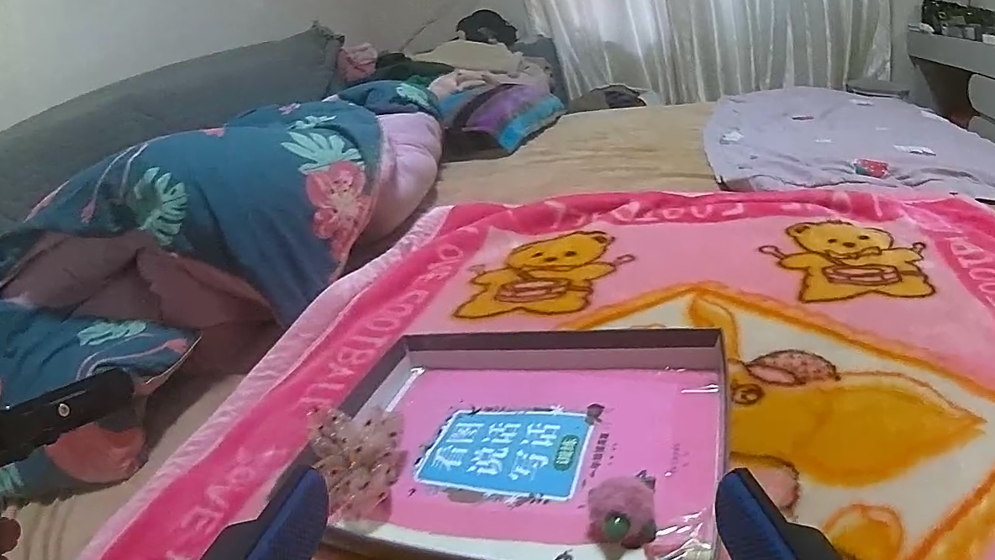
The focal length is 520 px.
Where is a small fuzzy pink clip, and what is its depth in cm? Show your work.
Location: (623, 510)
Edge pixels: (587, 514), (655, 511)
Apparent span = √((655 - 587)² + (514 - 511)²) = 68 px
Actual span ≈ 3.9 cm
Depth = focal length · actual span / apparent span = 520 · 3.9 / 68 = 29.8 cm
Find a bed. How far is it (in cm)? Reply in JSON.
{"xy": [611, 153], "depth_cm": 111.2}
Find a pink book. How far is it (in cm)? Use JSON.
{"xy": [510, 456], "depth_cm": 37.5}
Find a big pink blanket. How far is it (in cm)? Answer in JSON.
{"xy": [947, 456], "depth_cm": 26.0}
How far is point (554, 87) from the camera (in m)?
2.465
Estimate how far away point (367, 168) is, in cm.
71.5
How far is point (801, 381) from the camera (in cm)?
37.1
